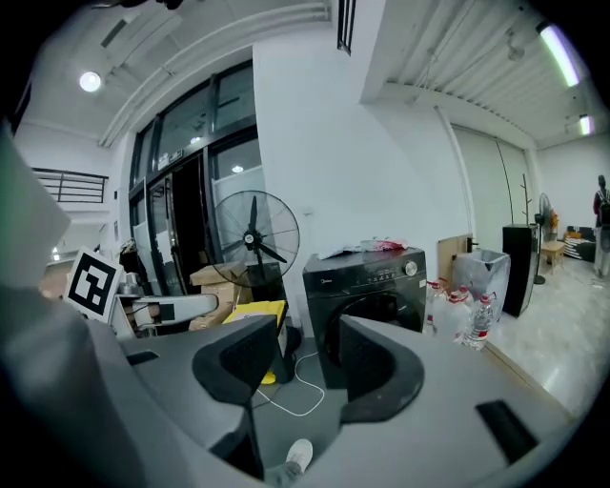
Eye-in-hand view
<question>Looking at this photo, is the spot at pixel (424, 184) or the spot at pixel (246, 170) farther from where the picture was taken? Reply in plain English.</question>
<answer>From the camera's viewpoint, the farther of the spot at pixel (424, 184) and the spot at pixel (246, 170) is the spot at pixel (246, 170).</answer>
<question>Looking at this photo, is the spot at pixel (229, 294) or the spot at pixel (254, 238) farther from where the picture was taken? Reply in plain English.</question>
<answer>From the camera's viewpoint, the farther of the spot at pixel (229, 294) and the spot at pixel (254, 238) is the spot at pixel (229, 294).</answer>
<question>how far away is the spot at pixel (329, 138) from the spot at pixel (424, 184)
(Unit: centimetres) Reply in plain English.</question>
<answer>The estimated distance from the spot at pixel (329, 138) to the spot at pixel (424, 184) is 106cm.</answer>
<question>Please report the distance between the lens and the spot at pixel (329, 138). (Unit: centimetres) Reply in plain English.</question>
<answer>Looking through the camera, the spot at pixel (329, 138) is about 120cm away.</answer>
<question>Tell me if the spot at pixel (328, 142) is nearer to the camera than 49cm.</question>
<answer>no</answer>
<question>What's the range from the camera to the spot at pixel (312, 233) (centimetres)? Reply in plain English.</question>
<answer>From the lens, the spot at pixel (312, 233) is about 132cm away.</answer>
